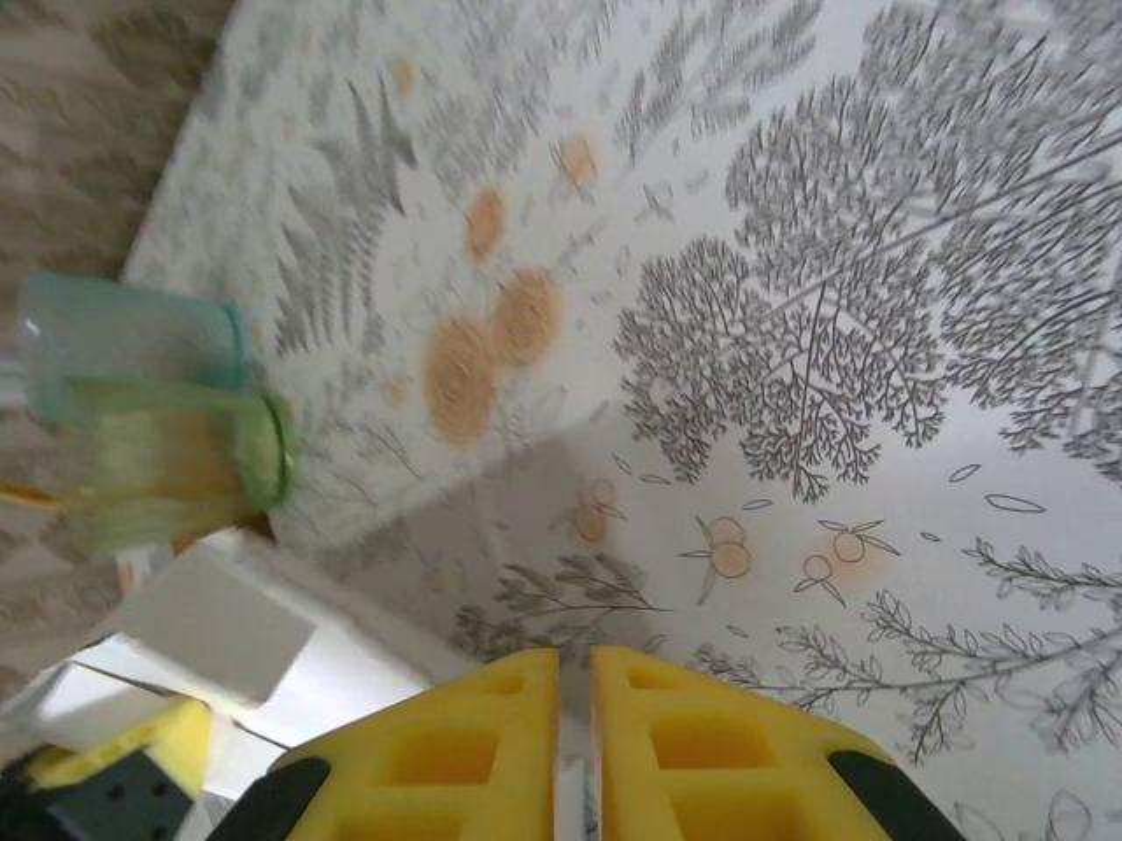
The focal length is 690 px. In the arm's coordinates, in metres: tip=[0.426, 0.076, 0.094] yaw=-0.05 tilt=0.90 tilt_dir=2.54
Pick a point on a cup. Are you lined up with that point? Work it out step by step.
Cup: pixel (165, 459)
Going straight down, the gripper lands at: (841, 577)
Offset right in the picture ~ -0.276 m
Offset up in the picture ~ 0.018 m
Picture right, in the arm's axes = (cos(yaw), sin(yaw)) = (cos(-0.05), sin(-0.05)) = (0.999, -0.050)
Picture up, in the arm's axes = (-sin(yaw), cos(yaw)) = (0.050, 0.999)
Move = offset right * picture right + offset up * picture up = -0.276 * (0.999, -0.050) + 0.018 * (0.050, 0.999) = (-0.275, 0.032) m
Target = tip + move = (0.426, 0.076) + (-0.275, 0.032) = (0.151, 0.108) m
Distance to move = sqrt((-0.275)**2 + 0.032**2) = 0.277 m
Lined up (within 0.02 m)? 0.277 >= 0.02, so no
